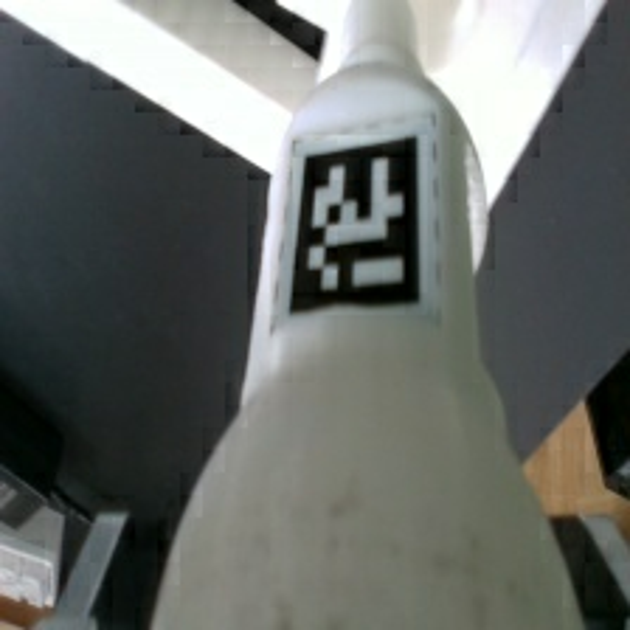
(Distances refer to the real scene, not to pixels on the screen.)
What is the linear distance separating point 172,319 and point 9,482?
0.486 feet

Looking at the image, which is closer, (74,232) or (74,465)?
(74,232)

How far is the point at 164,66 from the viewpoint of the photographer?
17.7 cm

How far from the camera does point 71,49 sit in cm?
17.5

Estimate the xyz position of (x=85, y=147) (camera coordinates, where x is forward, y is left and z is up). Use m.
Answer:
(0.233, 0.122, 0.048)

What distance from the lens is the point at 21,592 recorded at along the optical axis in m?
0.371

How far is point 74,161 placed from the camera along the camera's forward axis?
0.237 metres

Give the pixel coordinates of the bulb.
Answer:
(352,451)

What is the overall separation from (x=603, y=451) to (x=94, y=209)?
95.2cm

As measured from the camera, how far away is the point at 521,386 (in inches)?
12.07

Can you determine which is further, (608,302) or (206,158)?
(608,302)

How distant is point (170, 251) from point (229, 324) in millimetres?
47

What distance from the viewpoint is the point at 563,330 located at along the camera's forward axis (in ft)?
0.925

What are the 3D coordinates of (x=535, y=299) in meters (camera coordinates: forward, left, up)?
(0.270, -0.131, 0.004)

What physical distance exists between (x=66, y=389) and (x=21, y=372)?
30mm

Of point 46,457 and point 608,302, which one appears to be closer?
point 608,302

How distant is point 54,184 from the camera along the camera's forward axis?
244mm

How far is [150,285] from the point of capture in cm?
27.6
